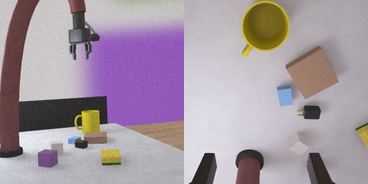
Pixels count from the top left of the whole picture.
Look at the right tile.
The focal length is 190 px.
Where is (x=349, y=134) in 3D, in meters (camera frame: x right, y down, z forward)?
(0.218, 0.127, 0.573)

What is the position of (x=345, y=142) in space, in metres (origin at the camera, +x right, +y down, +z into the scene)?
(0.211, 0.153, 0.586)

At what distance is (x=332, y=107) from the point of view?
52.6 cm

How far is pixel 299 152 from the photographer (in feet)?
1.78

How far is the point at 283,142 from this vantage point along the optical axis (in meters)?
0.58

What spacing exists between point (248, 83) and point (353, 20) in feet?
0.93

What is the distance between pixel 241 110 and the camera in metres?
0.52

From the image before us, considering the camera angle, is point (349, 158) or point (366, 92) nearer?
point (366, 92)

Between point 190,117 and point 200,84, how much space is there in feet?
0.38

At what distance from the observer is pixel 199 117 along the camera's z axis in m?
0.52

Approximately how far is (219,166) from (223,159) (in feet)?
0.13

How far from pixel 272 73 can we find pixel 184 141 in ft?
1.15

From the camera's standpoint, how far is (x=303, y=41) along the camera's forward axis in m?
0.44

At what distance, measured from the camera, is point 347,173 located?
0.65 m

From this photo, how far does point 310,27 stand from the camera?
42.6cm
